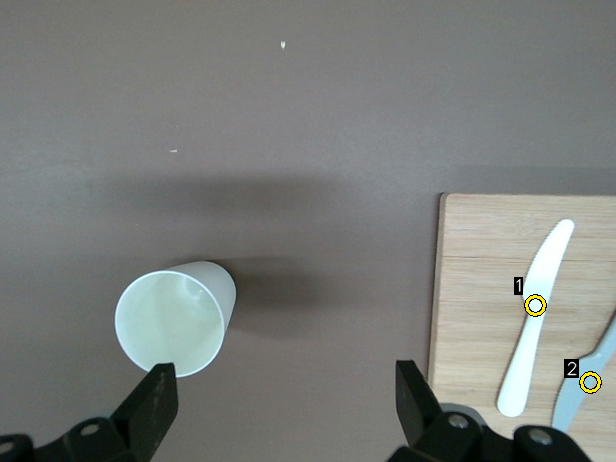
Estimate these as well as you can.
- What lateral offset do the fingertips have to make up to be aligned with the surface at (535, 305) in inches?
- 7.9 in right.
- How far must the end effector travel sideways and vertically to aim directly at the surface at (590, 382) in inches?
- 9.9 in right, 3.4 in down.
